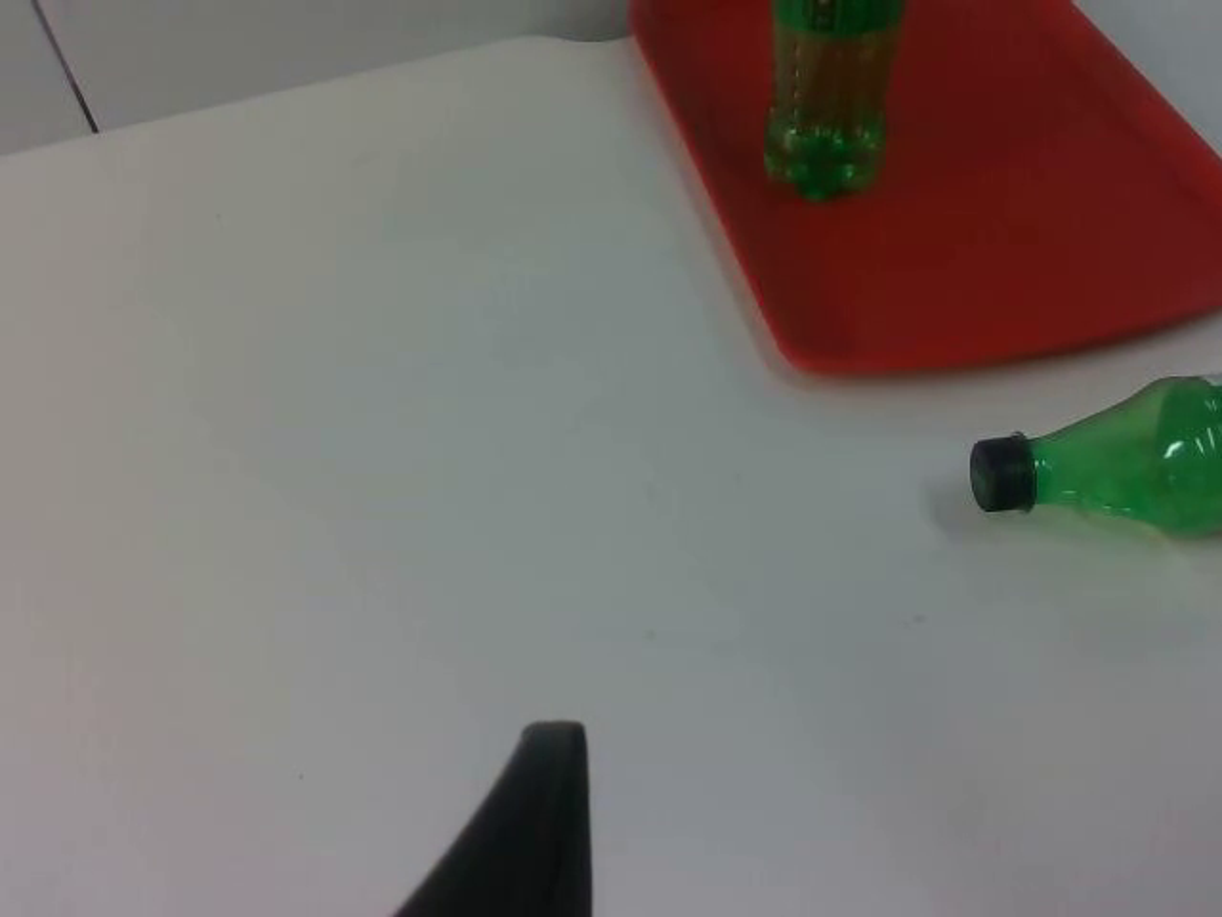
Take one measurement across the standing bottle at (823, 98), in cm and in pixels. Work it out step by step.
True size ≈ 5.6 cm
Opposite edges: (771, 95), (884, 102)
Apparent size = √((884 − 771)² + (102 − 95)²) = 113 px
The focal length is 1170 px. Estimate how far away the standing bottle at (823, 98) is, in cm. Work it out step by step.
Depth = focal length × true size ÷ apparent size = 1170 × 5.6 ÷ 113 = 58.0 cm
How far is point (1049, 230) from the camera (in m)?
0.595
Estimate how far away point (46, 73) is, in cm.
66.6
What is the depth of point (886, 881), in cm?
39.4
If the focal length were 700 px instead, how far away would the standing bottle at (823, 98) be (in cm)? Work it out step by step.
Depth = focal length × true size ÷ apparent size = 700 × 5.6 ÷ 113 = 34.7 cm
